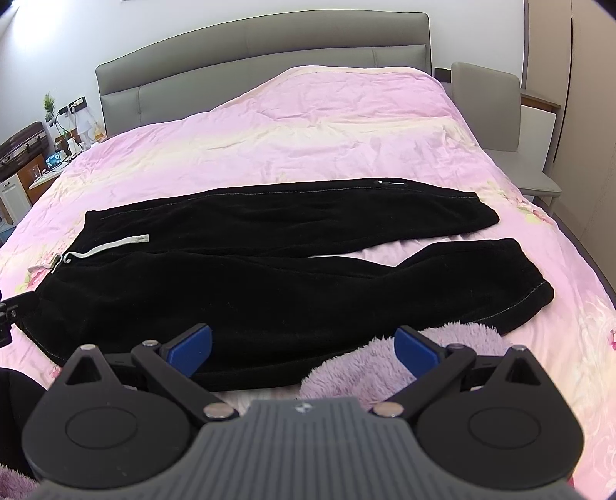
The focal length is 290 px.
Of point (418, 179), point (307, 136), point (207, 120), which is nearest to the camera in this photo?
point (418, 179)

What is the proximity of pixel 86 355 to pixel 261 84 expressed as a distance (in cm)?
143.4

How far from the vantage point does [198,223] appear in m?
0.532

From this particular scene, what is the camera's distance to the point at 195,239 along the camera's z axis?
0.496 m

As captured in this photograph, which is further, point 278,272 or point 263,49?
point 263,49

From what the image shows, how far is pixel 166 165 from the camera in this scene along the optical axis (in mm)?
769

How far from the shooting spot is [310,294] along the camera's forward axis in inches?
14.49

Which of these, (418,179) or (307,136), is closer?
(418,179)

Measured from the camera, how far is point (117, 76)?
1109 mm

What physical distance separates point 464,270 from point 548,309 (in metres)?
0.148

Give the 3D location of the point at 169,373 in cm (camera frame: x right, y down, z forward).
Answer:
(-4.0, 3.3, 7.1)

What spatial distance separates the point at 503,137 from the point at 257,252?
129.4cm

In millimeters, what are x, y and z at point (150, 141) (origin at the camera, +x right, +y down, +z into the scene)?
(-623, -471, 938)

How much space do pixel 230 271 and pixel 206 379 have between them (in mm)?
164

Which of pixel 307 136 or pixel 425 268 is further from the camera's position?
pixel 307 136

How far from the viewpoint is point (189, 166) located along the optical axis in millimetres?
740

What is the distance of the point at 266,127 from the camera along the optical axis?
0.892 meters

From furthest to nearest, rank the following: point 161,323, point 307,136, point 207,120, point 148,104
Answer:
1. point 148,104
2. point 207,120
3. point 307,136
4. point 161,323

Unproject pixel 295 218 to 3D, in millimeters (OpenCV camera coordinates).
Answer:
(-22, -75, 513)

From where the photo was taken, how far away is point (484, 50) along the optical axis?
105.9cm

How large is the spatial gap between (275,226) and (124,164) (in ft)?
2.485

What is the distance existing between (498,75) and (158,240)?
145.0 cm

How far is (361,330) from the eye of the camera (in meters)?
0.316
